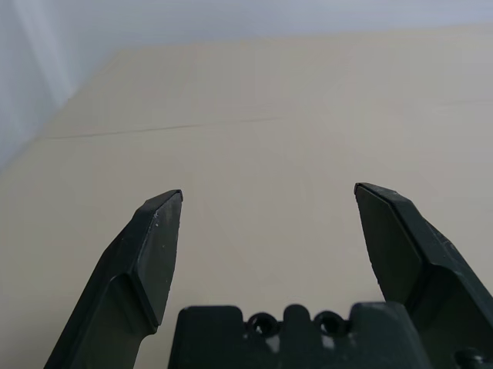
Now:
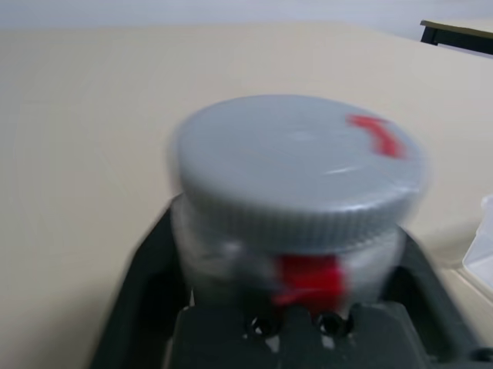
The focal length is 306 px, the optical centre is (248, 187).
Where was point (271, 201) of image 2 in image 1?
out of view
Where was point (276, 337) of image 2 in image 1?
on the gripper
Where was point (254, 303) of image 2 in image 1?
moved
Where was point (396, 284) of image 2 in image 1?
on the gripper
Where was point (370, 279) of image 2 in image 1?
out of view
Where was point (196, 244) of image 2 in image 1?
out of view
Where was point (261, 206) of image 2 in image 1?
out of view
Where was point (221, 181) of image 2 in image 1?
out of view
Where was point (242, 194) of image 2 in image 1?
out of view
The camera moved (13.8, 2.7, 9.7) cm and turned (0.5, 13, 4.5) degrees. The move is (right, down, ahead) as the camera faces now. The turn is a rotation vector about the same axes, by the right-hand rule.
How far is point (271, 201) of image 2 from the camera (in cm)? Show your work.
In image 1: out of view, so can't triangulate
Depth: about 6.5 cm
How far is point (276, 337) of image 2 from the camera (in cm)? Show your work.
In image 1: it moves with the camera, so can't triangulate
Depth: about 5.9 cm
